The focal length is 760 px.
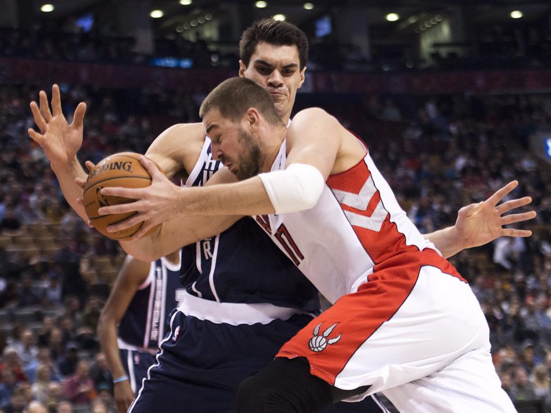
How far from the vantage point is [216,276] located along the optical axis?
136 inches

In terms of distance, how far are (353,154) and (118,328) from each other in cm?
296

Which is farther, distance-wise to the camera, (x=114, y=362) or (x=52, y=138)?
(x=114, y=362)

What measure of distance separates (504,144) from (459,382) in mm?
21004

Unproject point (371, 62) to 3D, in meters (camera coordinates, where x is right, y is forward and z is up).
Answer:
(3.08, 24.38, 4.63)

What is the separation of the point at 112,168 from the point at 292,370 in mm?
1017

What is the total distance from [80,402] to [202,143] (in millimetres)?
4933

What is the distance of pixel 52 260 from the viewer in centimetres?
1120

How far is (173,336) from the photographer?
350 centimetres

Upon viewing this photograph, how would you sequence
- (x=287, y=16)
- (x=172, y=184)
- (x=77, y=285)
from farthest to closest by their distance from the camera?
(x=287, y=16) > (x=77, y=285) > (x=172, y=184)

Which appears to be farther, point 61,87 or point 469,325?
point 61,87

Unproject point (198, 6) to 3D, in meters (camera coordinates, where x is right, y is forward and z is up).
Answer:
(-2.52, 24.99, 6.57)

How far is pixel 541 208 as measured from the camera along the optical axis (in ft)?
60.0

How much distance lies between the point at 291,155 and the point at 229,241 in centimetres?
71

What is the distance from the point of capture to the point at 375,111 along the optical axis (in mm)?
24010

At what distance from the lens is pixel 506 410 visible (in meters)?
2.80

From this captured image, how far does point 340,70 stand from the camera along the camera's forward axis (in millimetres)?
23246

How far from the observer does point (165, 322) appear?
16.2 ft

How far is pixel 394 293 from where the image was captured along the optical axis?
2.94 metres

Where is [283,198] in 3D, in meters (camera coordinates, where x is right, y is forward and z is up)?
(0.03, 2.77, 0.03)

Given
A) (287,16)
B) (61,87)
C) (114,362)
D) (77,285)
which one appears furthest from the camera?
(287,16)

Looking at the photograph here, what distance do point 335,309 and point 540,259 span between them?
45.5 feet

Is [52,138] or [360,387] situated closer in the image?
[360,387]
